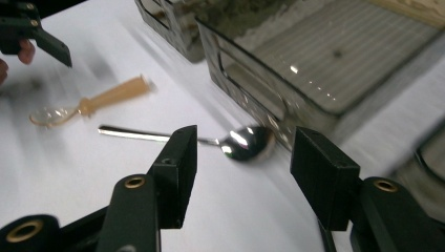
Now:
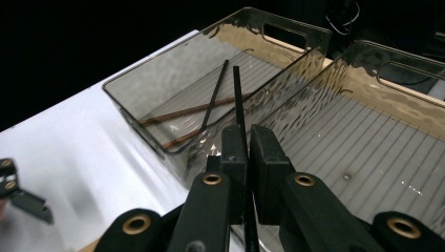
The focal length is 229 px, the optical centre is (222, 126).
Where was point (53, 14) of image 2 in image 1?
out of view
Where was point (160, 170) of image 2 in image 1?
[168, 50]
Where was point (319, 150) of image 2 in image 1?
[315, 39]
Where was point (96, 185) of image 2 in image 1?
[112, 59]
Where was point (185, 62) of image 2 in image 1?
out of view
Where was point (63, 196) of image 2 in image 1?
[84, 66]
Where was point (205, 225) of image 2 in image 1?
on the gripper
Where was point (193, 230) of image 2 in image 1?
on the gripper
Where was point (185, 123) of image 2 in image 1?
hidden
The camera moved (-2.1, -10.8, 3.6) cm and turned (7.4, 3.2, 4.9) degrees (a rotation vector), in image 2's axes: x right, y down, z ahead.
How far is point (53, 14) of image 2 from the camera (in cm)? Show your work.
Same point in image 1: out of view, so can't triangulate
Depth by eye ~ 42.5 cm
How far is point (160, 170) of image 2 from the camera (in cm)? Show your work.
Same point in image 1: (168, 50)
Lens distortion: small
Without the rotation = (168, 50) rotated by (-7.4, -3.2, -4.9) degrees = (151, 86)
Parallax in y = 86 - 170 = -84 px
Pixels from centre = 86 - 126 = -40 px
Depth = (focal length * move down - pixels from centre * move ahead) / parallax = (229 * (-10.8) - (-40) * 3.6) / (-84) = (-2473.2 - (-144)) / (-84) = -2329.2 / (-84) = 27.7 cm
